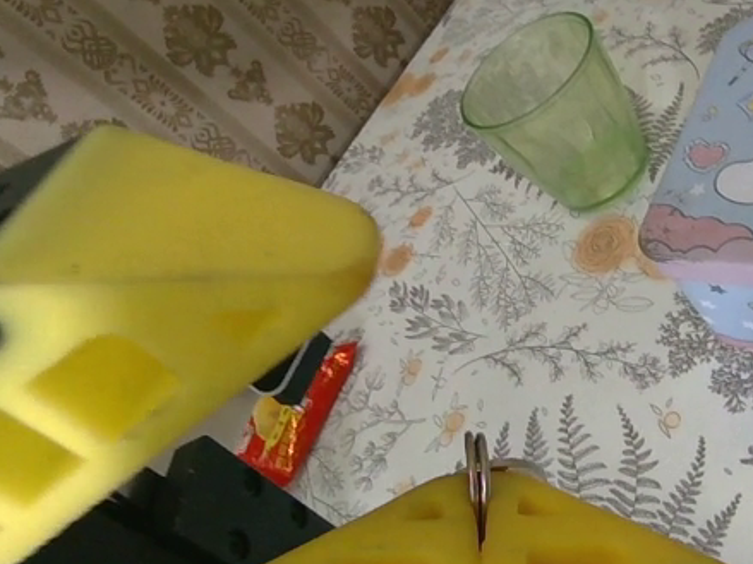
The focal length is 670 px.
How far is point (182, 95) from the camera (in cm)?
63.5
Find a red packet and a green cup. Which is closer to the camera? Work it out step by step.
Red packet: pixel (282, 432), depth ~ 43.5 cm
Green cup: pixel (537, 69), depth ~ 38.2 cm
Depths: 38.2 < 43.5
Closer to the camera: green cup
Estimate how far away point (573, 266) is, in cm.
38.4
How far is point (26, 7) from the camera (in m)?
0.548
